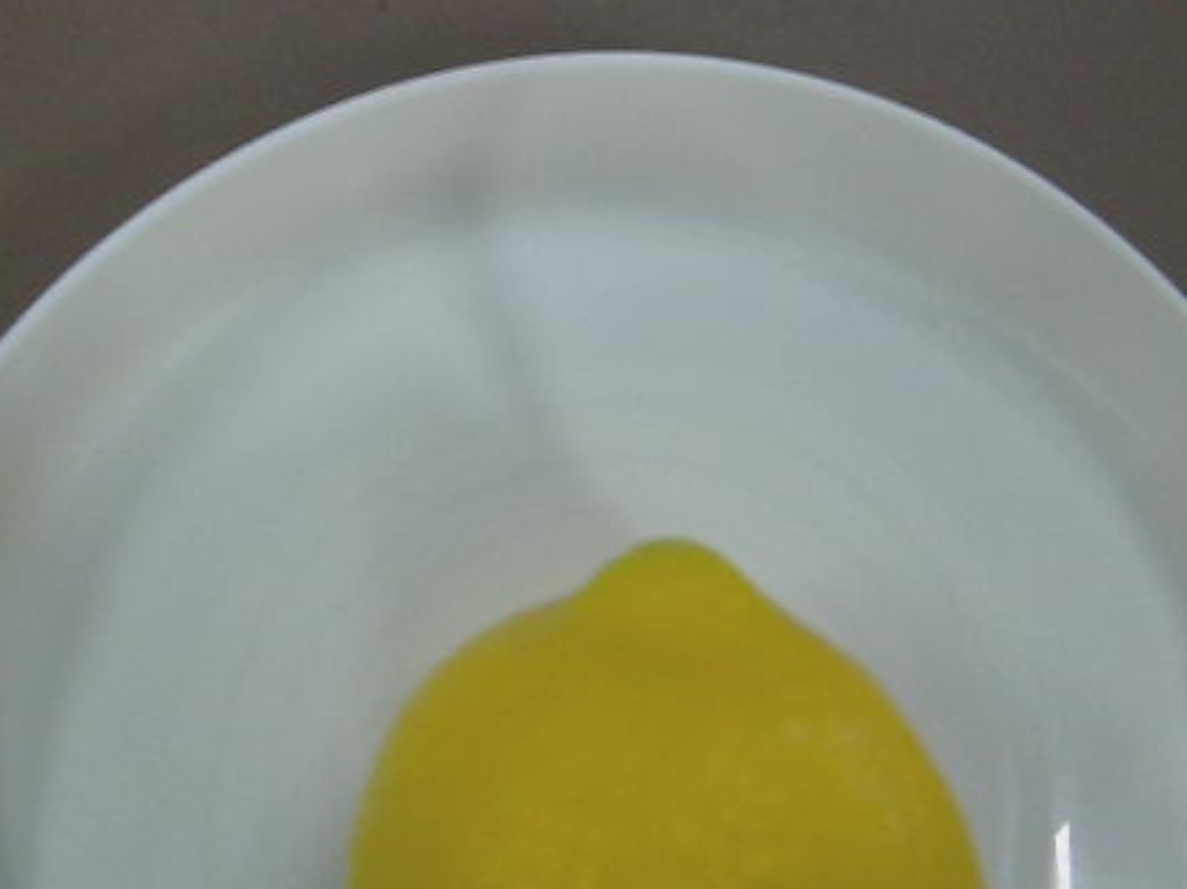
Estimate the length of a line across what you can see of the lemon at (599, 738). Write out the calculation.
Physical size ≈ 6.5 cm
Edges: (389, 738), (914, 738)
Apparent size = 914 - 389 = 525 px
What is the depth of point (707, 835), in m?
0.13
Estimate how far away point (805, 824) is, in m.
0.14
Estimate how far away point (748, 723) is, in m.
0.14
